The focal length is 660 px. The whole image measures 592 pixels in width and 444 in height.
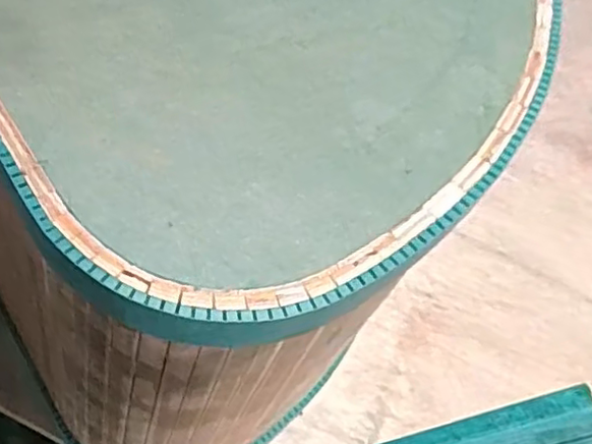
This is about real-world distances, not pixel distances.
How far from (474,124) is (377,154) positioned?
0.236 feet

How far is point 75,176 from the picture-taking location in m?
0.342

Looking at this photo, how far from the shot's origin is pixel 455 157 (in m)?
0.418

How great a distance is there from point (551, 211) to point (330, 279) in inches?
25.97

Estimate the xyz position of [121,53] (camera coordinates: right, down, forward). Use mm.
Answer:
(-113, -109, 408)

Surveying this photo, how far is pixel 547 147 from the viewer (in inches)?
39.06

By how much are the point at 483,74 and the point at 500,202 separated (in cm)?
47.4

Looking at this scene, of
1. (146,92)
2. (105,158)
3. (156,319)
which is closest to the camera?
(156,319)

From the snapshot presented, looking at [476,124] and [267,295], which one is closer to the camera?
[267,295]

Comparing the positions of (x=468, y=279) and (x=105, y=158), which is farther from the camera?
(x=468, y=279)

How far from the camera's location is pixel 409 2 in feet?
1.629

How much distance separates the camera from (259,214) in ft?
1.182

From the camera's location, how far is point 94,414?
1.623 ft

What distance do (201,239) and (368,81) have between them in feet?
0.548

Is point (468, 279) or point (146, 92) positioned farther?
point (468, 279)

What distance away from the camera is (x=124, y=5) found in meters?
0.432

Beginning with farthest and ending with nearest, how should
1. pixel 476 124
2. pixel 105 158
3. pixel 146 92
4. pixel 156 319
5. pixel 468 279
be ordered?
1. pixel 468 279
2. pixel 476 124
3. pixel 146 92
4. pixel 105 158
5. pixel 156 319

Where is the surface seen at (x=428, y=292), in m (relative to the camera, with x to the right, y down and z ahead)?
(0.142, 0.081, 0.820)

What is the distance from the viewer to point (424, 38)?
1.565 ft

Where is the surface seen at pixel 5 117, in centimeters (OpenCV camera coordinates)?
(-16.8, -6.1, 35.3)

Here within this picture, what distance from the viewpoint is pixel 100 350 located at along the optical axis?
0.391 meters

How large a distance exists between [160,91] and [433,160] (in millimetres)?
166

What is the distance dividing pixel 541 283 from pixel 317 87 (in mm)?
533
